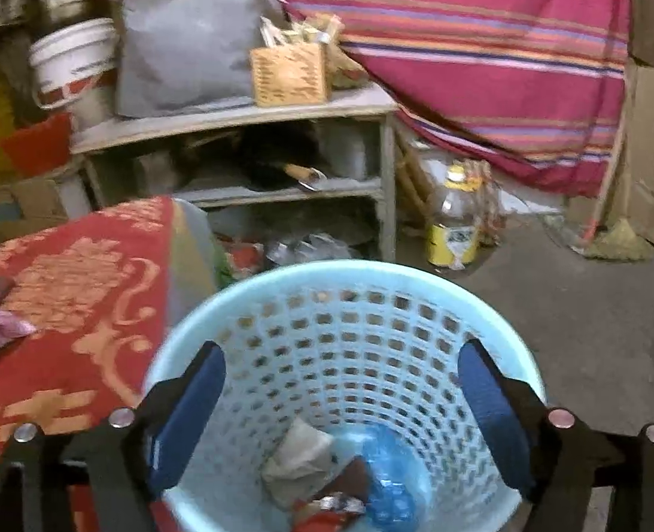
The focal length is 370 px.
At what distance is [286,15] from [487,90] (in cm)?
64.8

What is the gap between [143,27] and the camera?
26.59 inches

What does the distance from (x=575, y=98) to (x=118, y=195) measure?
4.866ft

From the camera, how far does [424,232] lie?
112.9cm

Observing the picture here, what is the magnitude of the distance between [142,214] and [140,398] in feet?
1.071

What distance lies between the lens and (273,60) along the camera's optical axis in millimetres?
670

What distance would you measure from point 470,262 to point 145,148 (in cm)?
100.1

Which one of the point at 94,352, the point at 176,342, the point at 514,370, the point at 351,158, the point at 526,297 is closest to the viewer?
the point at 514,370

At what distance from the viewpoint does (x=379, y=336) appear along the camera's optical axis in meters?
0.342

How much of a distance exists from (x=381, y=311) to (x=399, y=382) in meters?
0.086

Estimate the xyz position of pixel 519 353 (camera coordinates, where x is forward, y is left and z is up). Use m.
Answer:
(0.218, -0.128, -0.060)

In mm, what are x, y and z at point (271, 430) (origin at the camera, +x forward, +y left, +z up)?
(362, 60, -175)

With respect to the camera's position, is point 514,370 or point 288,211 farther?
point 288,211

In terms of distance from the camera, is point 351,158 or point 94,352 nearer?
point 94,352

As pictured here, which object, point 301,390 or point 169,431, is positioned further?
point 301,390

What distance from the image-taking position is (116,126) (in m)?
0.853

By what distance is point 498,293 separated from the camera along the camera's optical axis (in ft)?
3.357

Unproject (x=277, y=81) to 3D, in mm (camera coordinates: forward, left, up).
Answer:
(695, 105, 382)

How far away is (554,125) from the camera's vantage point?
1.030 meters

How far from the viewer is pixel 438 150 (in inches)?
45.54

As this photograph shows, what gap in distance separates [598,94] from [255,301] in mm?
1368

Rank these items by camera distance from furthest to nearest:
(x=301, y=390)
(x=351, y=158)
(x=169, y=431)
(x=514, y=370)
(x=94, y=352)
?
(x=351, y=158)
(x=301, y=390)
(x=94, y=352)
(x=514, y=370)
(x=169, y=431)

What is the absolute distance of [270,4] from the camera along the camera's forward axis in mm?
685
